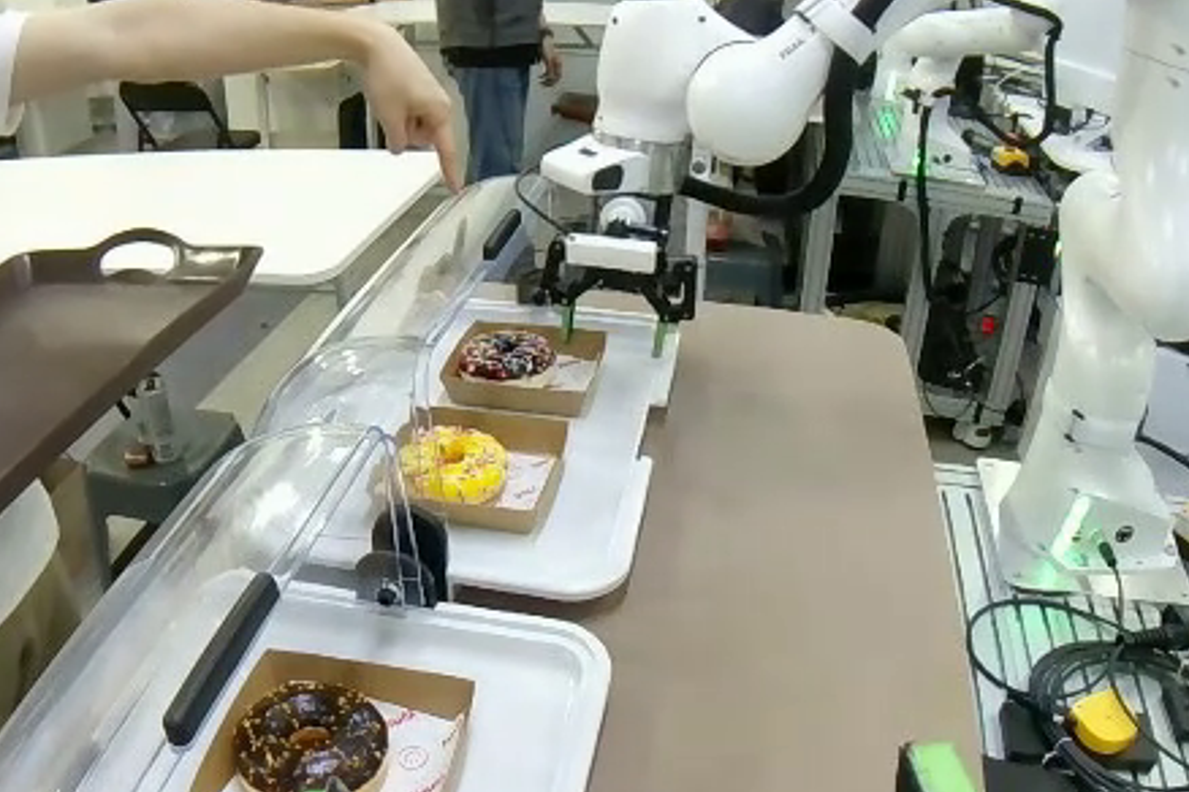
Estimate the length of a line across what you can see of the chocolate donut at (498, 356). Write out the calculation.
Real size ~ 9.3 cm
Edge pixels: (460, 356), (555, 356)
Apparent size = 555 - 460 = 95 px
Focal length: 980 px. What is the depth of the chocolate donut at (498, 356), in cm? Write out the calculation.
Distance = focal length * real size / apparent size = 980 * 9.3 / 95 = 95.9 cm
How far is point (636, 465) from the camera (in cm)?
80.2
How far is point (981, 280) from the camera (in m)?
2.66
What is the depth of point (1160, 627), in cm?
82.3
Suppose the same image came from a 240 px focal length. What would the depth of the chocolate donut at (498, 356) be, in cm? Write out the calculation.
Distance = focal length * real size / apparent size = 240 * 9.3 / 95 = 23.5 cm
